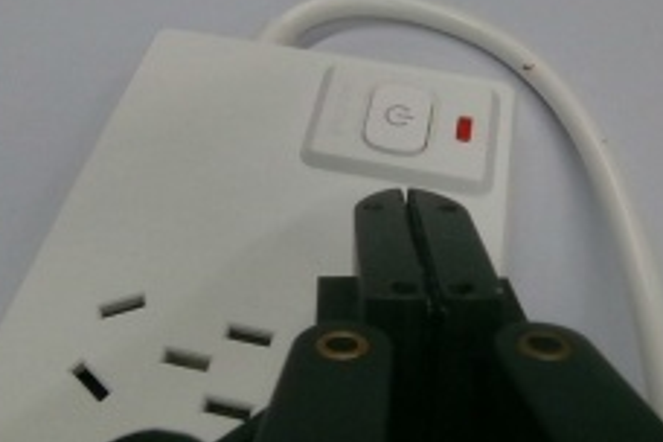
the depth at the small red indicator near (460, 120)?
A: 5 inches
B: 3 inches
A
check: width of the power button near (402, 106) < 1 inch?
A: Yes
B: No
A
